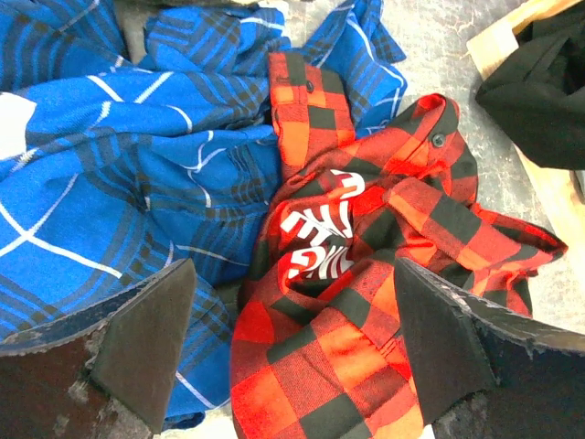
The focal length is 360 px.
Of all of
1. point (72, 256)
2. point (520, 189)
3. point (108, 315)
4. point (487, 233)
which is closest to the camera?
point (108, 315)

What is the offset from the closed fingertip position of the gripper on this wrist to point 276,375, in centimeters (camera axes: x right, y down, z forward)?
(-1.2, 8.3, 8.2)

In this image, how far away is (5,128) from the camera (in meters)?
0.178

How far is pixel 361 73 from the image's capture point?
1.125 feet

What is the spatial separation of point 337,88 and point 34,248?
275mm

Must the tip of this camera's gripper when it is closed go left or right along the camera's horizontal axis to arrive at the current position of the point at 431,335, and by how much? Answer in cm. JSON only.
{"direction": "right", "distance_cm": 4.2}

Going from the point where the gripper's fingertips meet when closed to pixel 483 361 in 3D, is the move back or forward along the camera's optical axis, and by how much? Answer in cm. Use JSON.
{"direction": "back", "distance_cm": 7.3}

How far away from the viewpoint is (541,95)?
1.331ft

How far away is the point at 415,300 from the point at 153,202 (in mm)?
199

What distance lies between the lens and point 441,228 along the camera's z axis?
29.5cm

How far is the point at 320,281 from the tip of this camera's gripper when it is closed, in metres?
0.128

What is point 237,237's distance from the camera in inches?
11.63

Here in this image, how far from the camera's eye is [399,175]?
0.328 m

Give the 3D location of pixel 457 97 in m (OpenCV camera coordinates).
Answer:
(0.217, -0.165, 0.482)

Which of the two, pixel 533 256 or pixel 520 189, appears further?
pixel 520 189

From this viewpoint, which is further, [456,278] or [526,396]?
[456,278]

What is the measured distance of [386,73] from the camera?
1.133 feet

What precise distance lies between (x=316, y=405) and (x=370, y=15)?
0.373 metres

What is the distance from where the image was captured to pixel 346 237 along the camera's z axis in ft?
1.006

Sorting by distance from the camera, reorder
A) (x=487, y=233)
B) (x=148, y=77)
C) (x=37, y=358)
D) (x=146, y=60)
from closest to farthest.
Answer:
1. (x=37, y=358)
2. (x=148, y=77)
3. (x=146, y=60)
4. (x=487, y=233)

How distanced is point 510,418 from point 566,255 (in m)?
0.636

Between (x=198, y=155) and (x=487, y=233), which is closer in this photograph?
(x=198, y=155)

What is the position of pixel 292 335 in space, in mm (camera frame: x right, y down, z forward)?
(-4, 79, 242)

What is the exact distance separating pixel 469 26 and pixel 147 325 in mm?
580

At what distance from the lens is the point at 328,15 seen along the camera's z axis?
36.8cm

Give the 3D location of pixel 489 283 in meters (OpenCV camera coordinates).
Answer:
(0.222, 0.076, 0.412)

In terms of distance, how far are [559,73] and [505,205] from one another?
0.189m
